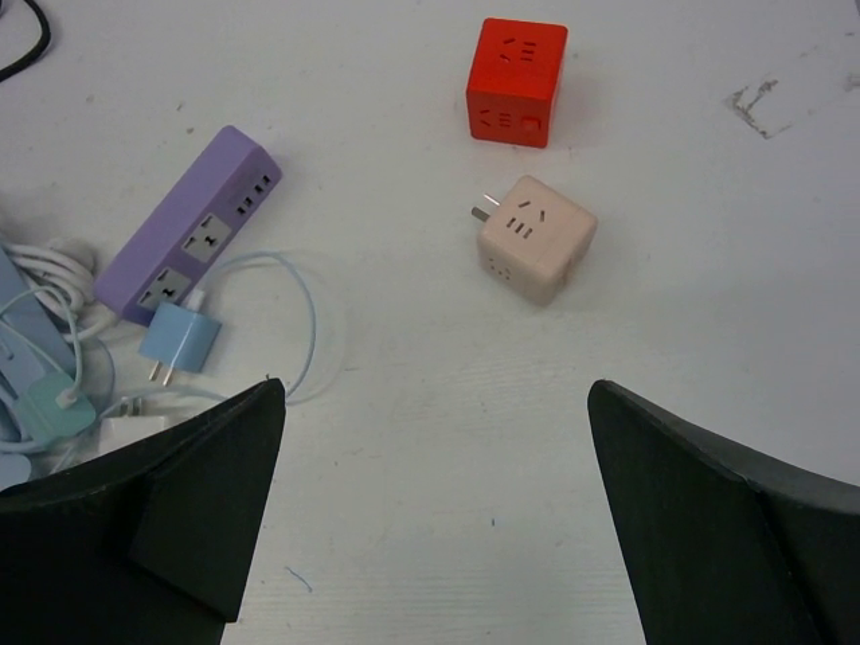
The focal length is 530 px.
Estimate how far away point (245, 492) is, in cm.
12.1
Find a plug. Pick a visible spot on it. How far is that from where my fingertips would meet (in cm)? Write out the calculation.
Where the fingertips would meet: pixel (435, 394), depth ≈ 14.9 cm
Plug: pixel (535, 235), depth ≈ 32.3 cm
Forward = object depth − fingertip depth = 32.3 − 14.9 = 17.4 cm
Right of the fingertips ≈ 5.9 cm
Down from the fingertips ≈ -7.6 cm
Straight-line distance = √(forward² + right² + down²) = √(17.4² + 5.9² + (-7.6)²) = 19.9 cm
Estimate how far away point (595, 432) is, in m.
0.145
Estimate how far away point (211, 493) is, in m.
0.104
